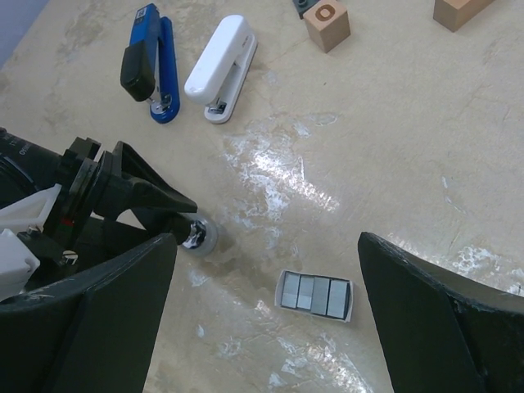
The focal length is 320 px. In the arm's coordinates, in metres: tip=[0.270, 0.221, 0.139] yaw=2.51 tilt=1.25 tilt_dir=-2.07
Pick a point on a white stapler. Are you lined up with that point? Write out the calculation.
White stapler: at (215, 81)
Going straight down, the gripper lands at: (324, 273)
Error right in the image ≈ -0.081 m
Error up in the image ≈ 0.172 m
Image right, in the arm's axes = (cos(yaw), sin(yaw)) = (cos(2.51), sin(2.51)) = (-0.807, 0.590)
Image up, in the arm's axes = (-sin(yaw), cos(yaw)) = (-0.590, -0.807)
Move = error right × image right + error up × image up = -0.081 × (-0.807, 0.590) + 0.172 × (-0.590, -0.807) = (-0.036, -0.187) m
Target = tip + move = (0.270, 0.221) + (-0.036, -0.187) = (0.234, 0.034) m
Length of the move = √((-0.036)² + (-0.187)²) = 0.190 m
Lined up (within 0.02 m)? 0.190 ≥ 0.02, so no
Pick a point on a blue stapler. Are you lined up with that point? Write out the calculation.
Blue stapler: at (148, 74)
Going straight down, the gripper lands at: (324, 273)
Error right in the image ≈ -0.156 m
Error up in the image ≈ 0.198 m
Image right, in the arm's axes = (cos(yaw), sin(yaw)) = (cos(2.51), sin(2.51)) = (-0.807, 0.590)
Image up, in the arm's axes = (-sin(yaw), cos(yaw)) = (-0.590, -0.807)
Move = error right × image right + error up × image up = -0.156 × (-0.807, 0.590) + 0.198 × (-0.590, -0.807) = (0.009, -0.252) m
Target = tip + move = (0.270, 0.221) + (0.009, -0.252) = (0.279, -0.031) m
Length of the move = √(0.009² + (-0.252)²) = 0.252 m
Lined up (within 0.02 m)? 0.252 ≥ 0.02, so no
